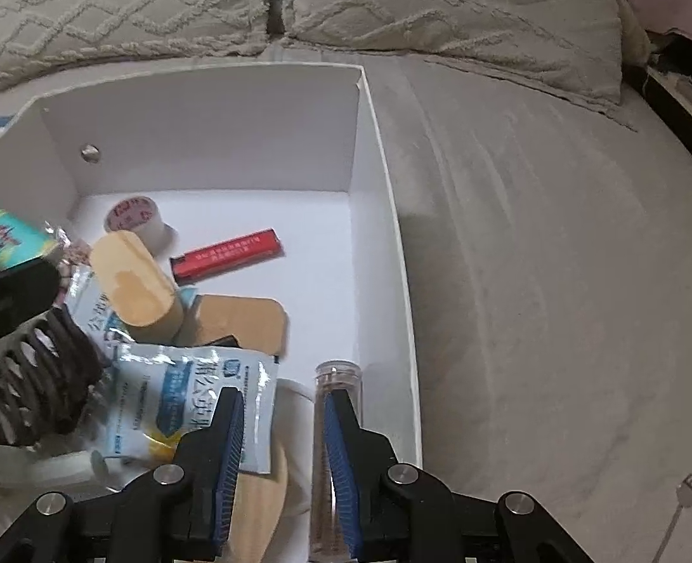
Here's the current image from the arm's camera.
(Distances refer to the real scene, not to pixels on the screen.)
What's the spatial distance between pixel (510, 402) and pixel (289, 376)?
0.151 m
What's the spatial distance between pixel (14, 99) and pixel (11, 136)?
0.479 m
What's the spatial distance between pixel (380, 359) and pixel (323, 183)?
0.189 m
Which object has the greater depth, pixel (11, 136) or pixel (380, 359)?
Pixel (11, 136)
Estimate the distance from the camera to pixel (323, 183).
0.312 m
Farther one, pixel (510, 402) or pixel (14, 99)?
Pixel (14, 99)
